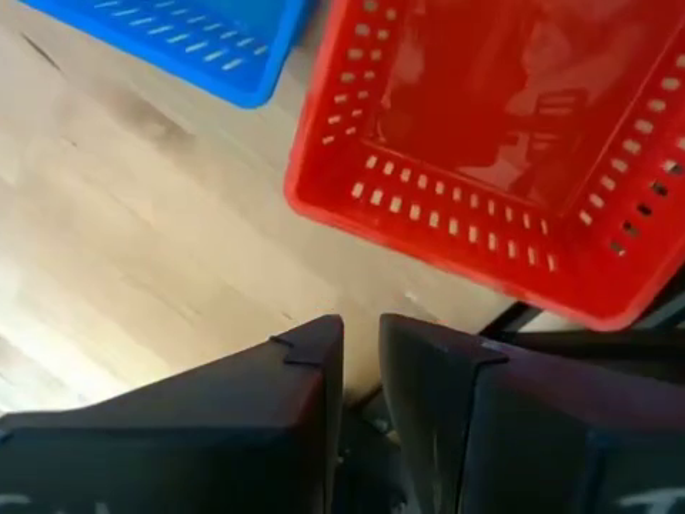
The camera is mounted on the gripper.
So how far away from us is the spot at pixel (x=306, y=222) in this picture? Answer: ~27.0 cm
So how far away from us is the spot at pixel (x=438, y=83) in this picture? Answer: ~21.1 cm
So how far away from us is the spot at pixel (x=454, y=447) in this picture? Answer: ~6.2 cm
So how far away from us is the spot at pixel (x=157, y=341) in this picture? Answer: ~33.2 cm
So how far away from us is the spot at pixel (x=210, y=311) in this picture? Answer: ~31.1 cm
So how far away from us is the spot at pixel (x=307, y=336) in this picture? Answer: ~8.7 cm
